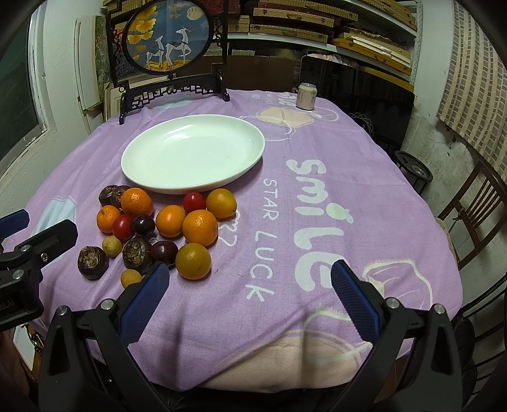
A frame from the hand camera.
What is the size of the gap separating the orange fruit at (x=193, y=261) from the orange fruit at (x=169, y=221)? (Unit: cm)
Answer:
around 3 centimeters
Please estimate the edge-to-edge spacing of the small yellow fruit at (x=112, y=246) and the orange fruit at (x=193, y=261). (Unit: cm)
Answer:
around 8 centimeters
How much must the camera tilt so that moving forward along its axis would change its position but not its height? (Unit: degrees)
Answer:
around 44°
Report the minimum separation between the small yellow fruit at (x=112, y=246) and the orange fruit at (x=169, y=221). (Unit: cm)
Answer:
around 5 centimeters
